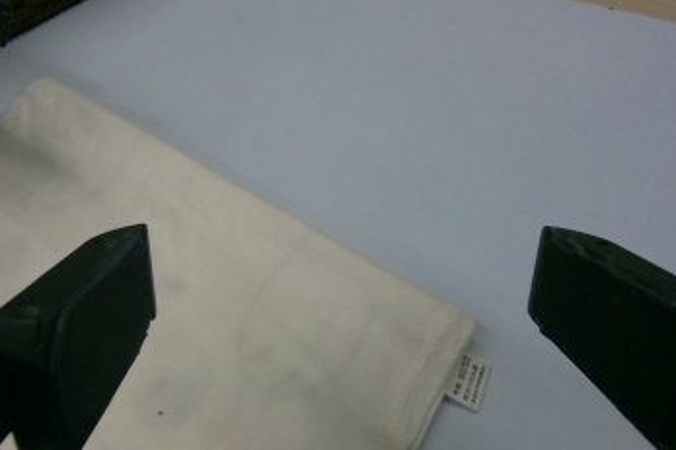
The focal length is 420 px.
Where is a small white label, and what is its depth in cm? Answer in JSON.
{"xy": [468, 382], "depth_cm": 16.2}
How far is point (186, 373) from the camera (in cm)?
16.9
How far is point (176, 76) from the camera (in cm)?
28.3
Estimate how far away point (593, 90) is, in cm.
25.2
